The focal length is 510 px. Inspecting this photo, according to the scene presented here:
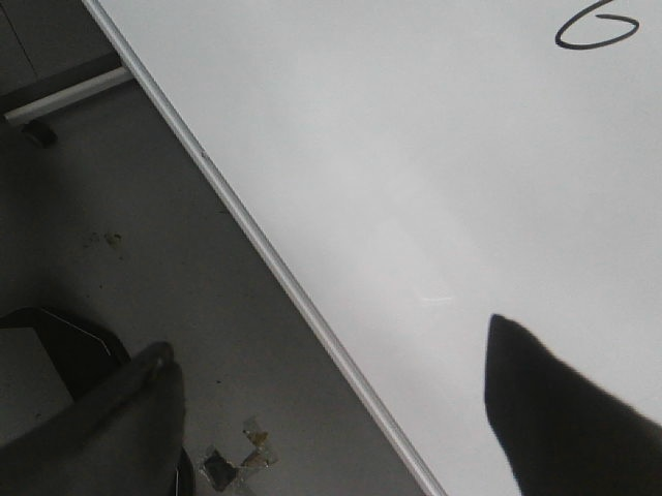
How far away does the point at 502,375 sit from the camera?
0.106m

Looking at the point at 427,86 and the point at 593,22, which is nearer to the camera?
the point at 593,22

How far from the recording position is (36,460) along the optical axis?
0.070m

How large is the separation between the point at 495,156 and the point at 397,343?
161 millimetres

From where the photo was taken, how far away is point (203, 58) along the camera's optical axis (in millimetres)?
452

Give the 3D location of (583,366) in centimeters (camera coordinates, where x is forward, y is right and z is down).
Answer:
(31.9, 15.9, 8.1)

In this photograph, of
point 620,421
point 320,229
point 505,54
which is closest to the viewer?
point 620,421

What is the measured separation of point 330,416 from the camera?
42.14 inches

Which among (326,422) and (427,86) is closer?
(427,86)

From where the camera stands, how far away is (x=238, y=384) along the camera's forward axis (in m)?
1.066

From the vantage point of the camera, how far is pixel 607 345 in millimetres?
308

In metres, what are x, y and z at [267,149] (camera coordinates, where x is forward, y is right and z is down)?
(0.430, -0.051, -0.074)

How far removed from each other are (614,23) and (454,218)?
142 millimetres

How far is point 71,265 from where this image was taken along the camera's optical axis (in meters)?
1.103

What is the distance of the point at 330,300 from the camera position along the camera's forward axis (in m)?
0.426

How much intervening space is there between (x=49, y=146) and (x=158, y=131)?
0.803 feet

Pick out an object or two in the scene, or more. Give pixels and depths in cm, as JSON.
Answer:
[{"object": "floor", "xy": [125, 239], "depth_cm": 114.3}]

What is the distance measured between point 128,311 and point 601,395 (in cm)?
111.4
